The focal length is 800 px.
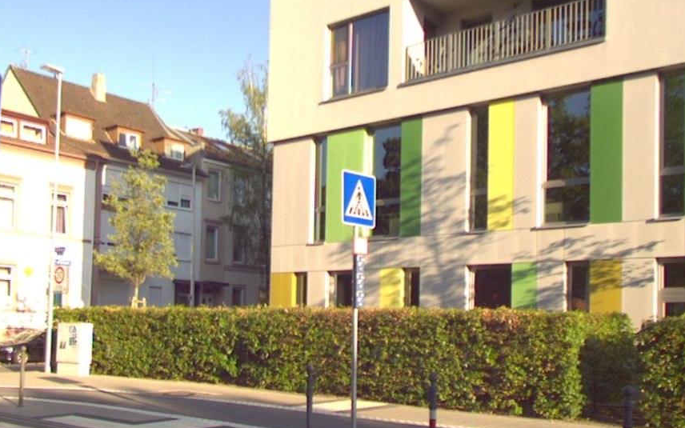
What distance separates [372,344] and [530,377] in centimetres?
316

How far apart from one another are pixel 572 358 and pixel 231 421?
565 cm

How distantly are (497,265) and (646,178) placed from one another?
3650 millimetres

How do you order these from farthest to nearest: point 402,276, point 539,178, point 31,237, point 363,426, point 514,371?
point 31,237
point 402,276
point 539,178
point 514,371
point 363,426

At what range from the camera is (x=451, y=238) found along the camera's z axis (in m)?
19.7

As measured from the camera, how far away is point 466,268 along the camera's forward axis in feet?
63.6

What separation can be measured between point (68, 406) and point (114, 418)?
1.81 m

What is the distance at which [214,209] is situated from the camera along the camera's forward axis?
49669mm

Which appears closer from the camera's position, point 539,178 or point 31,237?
point 539,178

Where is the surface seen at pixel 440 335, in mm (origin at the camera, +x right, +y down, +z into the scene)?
(1796, 2219, 15079)

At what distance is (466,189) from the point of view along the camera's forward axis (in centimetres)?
1969

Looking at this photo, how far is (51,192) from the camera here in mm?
36795

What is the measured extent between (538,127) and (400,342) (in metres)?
6.40

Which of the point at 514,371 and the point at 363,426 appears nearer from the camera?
the point at 363,426

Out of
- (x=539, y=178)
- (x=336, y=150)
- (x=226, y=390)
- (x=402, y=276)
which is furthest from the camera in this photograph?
(x=336, y=150)

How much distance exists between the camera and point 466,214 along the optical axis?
19543 mm

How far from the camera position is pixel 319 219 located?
2275 cm

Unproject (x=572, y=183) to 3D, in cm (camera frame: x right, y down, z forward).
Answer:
(495, -60, 1830)

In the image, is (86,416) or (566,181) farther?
(566,181)

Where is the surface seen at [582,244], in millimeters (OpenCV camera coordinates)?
(5060, 670, 17778)

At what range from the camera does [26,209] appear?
35621mm

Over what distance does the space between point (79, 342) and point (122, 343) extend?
1.33 metres

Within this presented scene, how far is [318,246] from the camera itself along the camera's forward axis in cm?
2204
